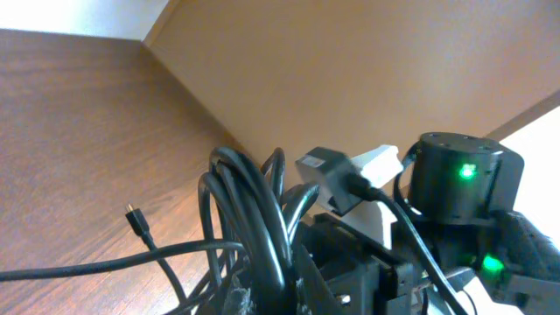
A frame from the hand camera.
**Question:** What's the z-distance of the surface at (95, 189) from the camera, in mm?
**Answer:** 433 mm

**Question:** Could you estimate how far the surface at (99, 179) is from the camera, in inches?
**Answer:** 17.6 in

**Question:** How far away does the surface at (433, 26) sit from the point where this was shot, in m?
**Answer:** 0.678 m

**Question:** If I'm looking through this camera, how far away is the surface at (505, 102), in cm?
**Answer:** 68.9 cm

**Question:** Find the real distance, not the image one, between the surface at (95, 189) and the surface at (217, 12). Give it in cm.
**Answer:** 58.1 cm

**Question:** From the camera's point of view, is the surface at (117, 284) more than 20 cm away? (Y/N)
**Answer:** Y

